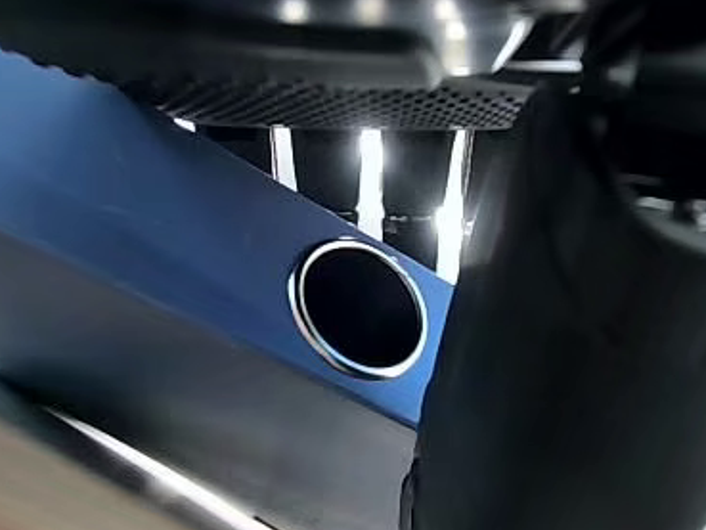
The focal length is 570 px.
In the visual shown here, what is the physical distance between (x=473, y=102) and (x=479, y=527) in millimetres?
57

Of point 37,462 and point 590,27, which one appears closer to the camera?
point 590,27

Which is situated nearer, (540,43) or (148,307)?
(540,43)

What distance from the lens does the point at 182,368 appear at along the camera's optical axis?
0.330 ft

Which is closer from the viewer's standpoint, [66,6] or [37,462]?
[66,6]

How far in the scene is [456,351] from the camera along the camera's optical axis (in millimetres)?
62

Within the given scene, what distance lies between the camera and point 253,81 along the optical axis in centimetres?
6.3

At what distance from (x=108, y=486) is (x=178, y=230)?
90 millimetres

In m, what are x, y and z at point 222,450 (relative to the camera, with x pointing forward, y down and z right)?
(0.123, 0.040, -0.028)

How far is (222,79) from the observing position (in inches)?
2.49

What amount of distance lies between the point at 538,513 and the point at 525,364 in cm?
1.8

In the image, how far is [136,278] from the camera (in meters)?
0.089

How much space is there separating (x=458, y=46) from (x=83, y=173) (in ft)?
0.216

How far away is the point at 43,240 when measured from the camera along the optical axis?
87mm

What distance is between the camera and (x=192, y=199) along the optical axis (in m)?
0.098

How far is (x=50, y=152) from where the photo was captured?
0.093 m

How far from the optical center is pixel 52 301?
9.7cm

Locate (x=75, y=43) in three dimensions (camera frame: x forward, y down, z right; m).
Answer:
(0.059, -0.022, -0.027)

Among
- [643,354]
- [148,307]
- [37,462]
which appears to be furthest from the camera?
[37,462]

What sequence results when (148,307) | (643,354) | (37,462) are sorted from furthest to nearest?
1. (37,462)
2. (148,307)
3. (643,354)

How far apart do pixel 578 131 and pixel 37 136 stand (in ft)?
0.270

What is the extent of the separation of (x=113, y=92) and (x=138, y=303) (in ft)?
0.119

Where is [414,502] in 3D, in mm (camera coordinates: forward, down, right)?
(78, 33, 9)
